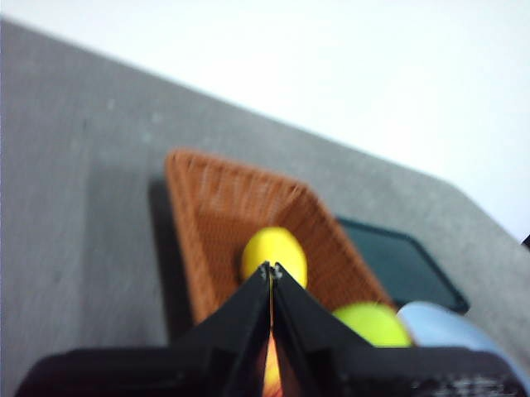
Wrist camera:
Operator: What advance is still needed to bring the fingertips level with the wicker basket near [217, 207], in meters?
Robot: 0.280 metres
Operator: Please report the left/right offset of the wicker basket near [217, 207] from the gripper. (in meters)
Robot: Left 0.061 metres
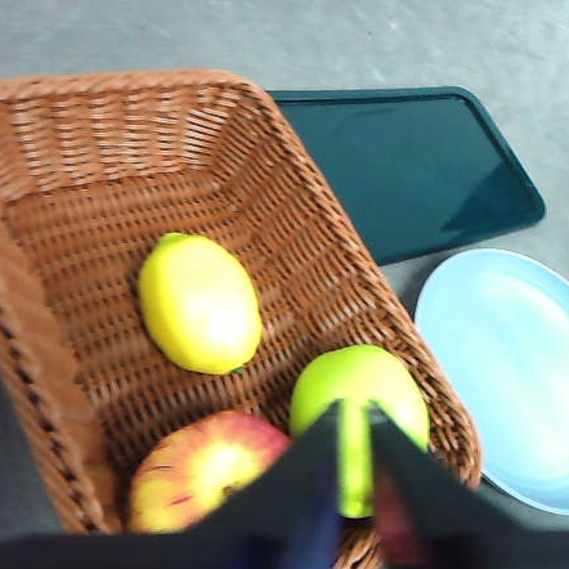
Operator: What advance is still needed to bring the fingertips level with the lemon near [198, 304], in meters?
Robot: 0.147 metres
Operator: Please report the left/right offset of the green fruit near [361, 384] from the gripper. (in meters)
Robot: Right 0.003 metres
